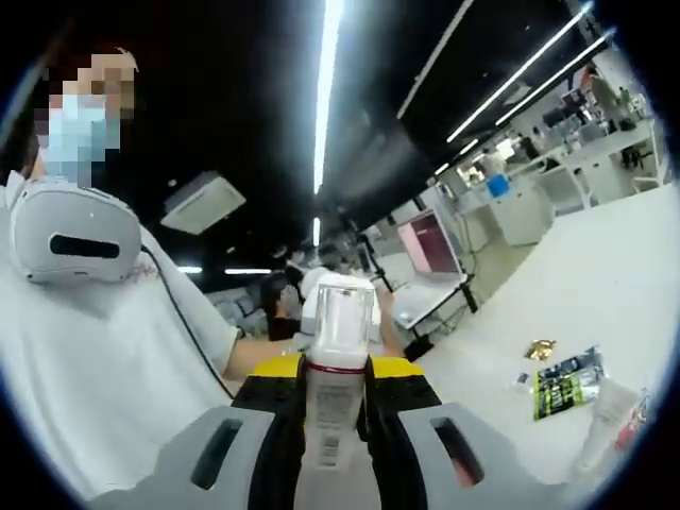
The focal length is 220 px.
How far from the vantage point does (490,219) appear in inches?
115.87

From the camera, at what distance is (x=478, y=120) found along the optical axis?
142.36 inches

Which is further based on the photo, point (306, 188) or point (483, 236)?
point (306, 188)

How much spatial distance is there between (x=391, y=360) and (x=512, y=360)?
1.534 feet

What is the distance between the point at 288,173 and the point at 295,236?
198.2cm

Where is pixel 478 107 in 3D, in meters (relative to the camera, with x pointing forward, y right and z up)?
(3.232, 2.985, 3.108)

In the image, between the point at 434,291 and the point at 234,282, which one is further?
the point at 234,282

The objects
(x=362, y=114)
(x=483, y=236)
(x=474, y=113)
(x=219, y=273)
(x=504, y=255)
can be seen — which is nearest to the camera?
(x=362, y=114)

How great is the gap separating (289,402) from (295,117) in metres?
2.702

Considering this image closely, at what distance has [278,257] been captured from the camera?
512.9 centimetres

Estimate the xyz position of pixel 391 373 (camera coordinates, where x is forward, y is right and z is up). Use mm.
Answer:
(86, 24, -51)

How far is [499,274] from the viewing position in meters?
2.089

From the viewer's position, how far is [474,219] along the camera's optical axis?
3150 mm

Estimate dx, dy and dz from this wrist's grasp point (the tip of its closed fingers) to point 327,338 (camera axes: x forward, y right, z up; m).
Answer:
(-0.028, -0.015, 0.017)

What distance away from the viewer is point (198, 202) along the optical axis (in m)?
2.313

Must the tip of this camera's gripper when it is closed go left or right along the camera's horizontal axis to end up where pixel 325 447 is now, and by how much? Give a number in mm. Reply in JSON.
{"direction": "left", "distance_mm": 18}

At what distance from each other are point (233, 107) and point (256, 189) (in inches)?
63.90

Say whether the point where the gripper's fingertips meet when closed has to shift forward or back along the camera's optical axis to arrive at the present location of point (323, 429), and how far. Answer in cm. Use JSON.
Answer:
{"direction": "back", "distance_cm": 2.7}

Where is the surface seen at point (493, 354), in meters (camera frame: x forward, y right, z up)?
(0.404, 0.377, -0.235)

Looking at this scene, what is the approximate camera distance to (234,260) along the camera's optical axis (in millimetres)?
5128

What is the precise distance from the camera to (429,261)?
79.6cm

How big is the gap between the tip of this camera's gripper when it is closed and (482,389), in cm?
42.0

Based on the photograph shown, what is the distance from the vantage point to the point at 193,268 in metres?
4.395

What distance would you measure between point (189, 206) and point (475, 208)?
393.7 centimetres

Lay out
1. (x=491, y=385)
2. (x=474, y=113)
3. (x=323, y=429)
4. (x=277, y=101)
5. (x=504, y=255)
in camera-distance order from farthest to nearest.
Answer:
(x=474, y=113), (x=504, y=255), (x=277, y=101), (x=491, y=385), (x=323, y=429)

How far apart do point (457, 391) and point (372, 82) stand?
3.041 metres
